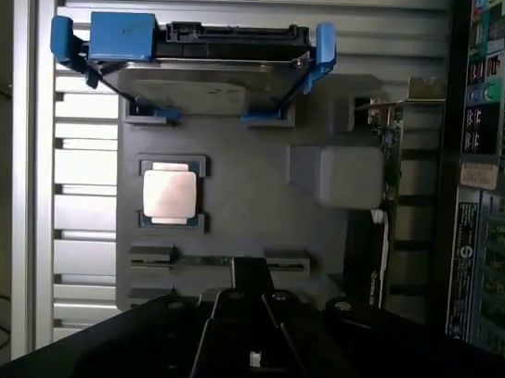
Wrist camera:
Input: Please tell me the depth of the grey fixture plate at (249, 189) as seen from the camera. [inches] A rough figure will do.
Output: Estimated at 12 in.
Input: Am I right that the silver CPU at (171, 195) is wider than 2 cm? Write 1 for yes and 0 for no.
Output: 1
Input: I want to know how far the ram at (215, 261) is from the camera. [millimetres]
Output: The ram at (215, 261) sits about 307 mm away.
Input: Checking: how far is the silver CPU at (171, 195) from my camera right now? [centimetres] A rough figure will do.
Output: Close to 29 cm.
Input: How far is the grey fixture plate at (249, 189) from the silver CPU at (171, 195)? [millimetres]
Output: 64 mm
